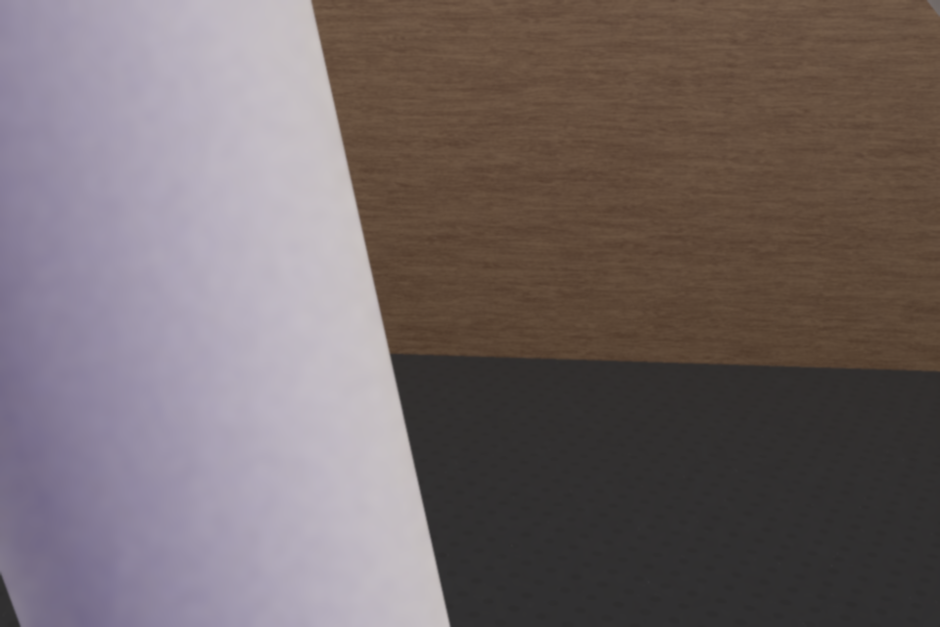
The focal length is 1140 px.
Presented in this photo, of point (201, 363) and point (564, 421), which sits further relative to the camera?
point (564, 421)

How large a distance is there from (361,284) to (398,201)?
3098 millimetres

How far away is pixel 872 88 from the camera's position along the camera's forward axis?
3.094 m

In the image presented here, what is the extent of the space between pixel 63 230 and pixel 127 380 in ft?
0.081

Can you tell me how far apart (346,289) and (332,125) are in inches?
1.15

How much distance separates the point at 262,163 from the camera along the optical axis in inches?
6.94

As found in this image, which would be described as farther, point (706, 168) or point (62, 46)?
point (706, 168)

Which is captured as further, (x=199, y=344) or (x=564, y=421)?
(x=564, y=421)

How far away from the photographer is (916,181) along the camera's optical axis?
3.156 meters

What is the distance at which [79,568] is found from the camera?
185 millimetres

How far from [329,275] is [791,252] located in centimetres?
319.4

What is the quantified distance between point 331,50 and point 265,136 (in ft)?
10.160

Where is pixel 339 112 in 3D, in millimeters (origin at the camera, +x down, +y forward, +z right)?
(-570, 3219, -370)

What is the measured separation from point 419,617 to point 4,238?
0.103 m

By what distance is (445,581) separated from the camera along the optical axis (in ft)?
7.025

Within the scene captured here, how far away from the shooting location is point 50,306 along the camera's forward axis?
16.8 centimetres

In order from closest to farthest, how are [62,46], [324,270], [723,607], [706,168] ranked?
[62,46] < [324,270] < [723,607] < [706,168]

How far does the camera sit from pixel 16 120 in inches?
6.26

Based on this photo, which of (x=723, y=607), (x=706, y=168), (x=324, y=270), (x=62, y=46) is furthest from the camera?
(x=706, y=168)

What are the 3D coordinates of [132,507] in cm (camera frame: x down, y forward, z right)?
(3.1, 17.9, -5.3)

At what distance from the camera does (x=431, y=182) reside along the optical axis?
3.257 m

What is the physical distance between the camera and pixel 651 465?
8.702ft

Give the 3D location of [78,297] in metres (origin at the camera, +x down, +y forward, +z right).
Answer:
(-0.002, 0.168, -0.058)
